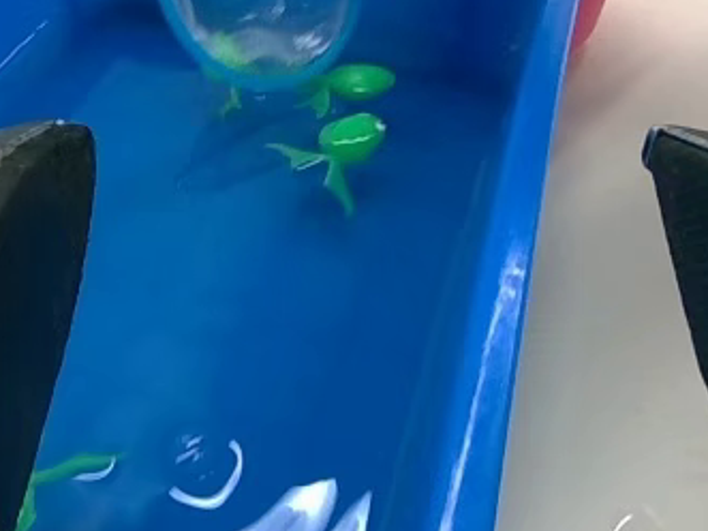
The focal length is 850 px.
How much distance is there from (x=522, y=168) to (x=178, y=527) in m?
0.112

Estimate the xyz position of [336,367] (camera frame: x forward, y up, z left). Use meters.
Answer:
(0.223, -0.026, 0.005)

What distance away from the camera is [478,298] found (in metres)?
0.167

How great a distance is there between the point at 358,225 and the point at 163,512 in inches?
4.18

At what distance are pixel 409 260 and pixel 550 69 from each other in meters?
0.068

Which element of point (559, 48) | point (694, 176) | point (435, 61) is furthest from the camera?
point (435, 61)

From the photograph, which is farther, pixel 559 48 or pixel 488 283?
pixel 559 48

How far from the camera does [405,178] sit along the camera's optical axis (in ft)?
0.908

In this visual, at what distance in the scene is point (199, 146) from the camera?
11.31 inches

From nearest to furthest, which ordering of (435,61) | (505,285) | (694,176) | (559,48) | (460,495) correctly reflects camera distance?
(694,176) < (460,495) < (505,285) < (559,48) < (435,61)

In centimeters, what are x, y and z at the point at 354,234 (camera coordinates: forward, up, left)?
(25.9, 1.0, 0.0)

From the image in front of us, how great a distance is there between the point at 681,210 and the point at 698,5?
36.0cm

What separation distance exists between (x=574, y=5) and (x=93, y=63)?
0.180 meters

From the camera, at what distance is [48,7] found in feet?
0.983

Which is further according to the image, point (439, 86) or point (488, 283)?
point (439, 86)

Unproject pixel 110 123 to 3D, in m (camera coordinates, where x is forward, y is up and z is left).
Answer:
(0.295, 0.051, 0.087)

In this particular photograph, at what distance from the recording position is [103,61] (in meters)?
0.317

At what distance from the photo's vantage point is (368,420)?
0.696 ft

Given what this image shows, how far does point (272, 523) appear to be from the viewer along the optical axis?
0.193m

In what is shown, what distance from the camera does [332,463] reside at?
203 mm

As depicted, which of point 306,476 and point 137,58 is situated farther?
point 137,58

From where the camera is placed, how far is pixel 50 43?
0.305 meters

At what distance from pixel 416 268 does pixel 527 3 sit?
0.103m
